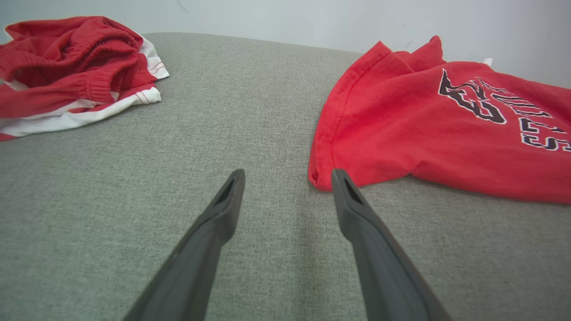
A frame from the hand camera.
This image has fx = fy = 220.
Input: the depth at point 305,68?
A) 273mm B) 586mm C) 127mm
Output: A) 273mm
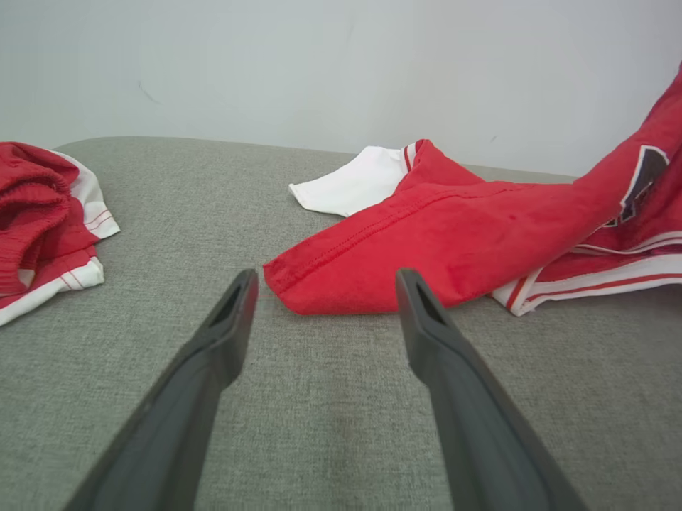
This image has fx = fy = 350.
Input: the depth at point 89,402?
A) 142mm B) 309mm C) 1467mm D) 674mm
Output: A) 142mm
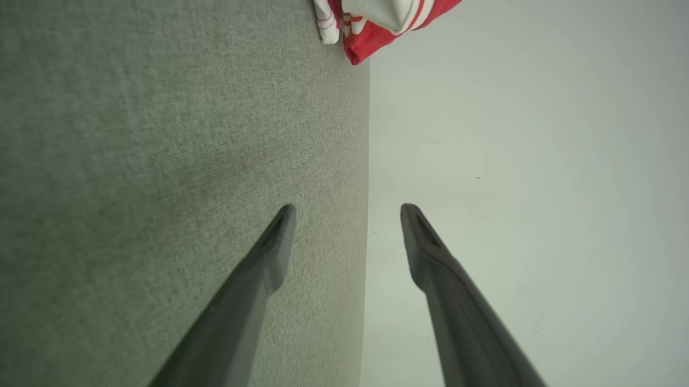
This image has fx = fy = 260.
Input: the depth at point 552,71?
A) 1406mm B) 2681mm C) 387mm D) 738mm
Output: C) 387mm
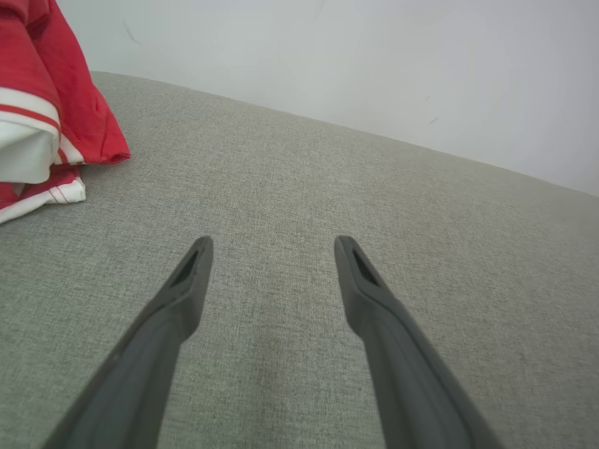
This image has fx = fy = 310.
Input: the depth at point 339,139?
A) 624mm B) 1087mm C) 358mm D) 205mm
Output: C) 358mm
